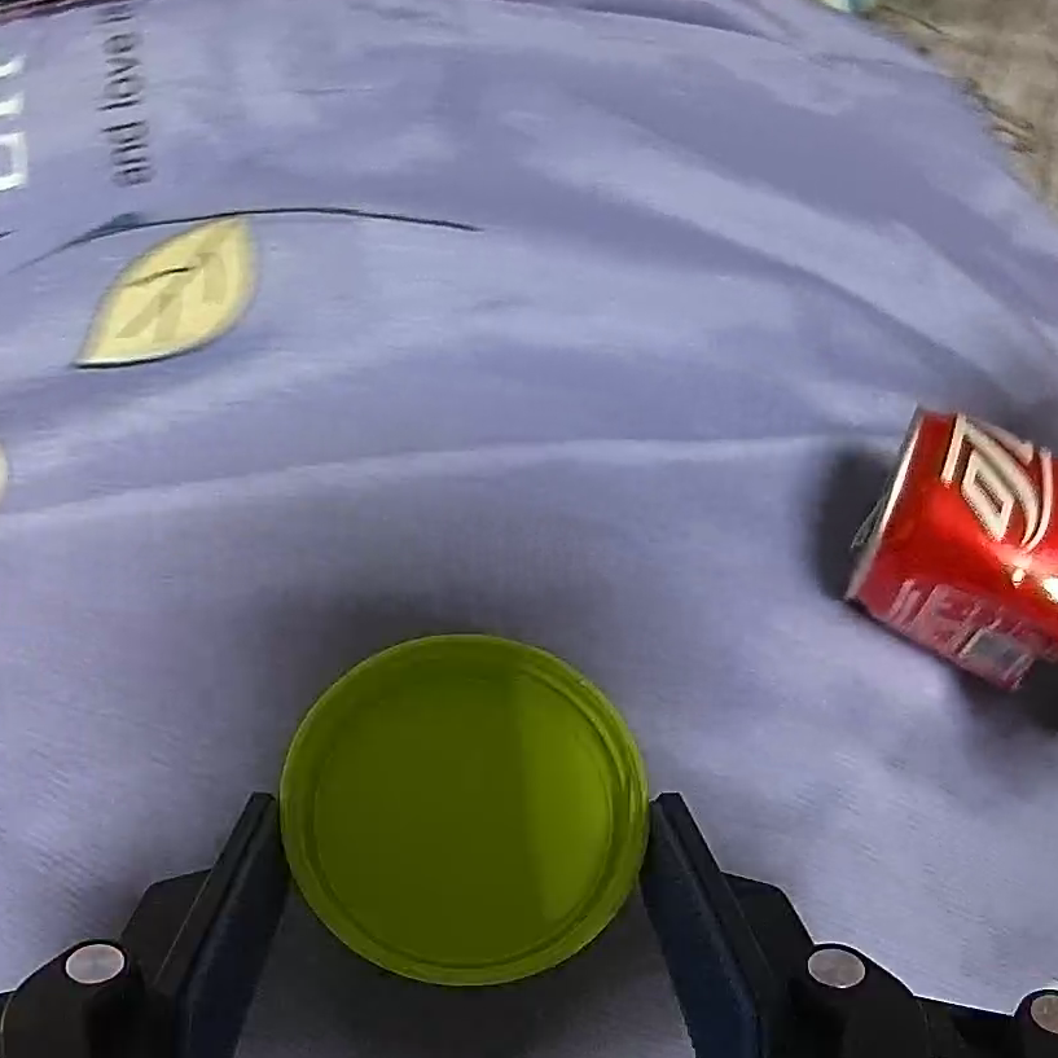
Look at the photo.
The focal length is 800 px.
width of the lime-green lid at 465,795: 56mm
Distance (the red cola can at 997,556, the grey cloth at 615,263): 140mm
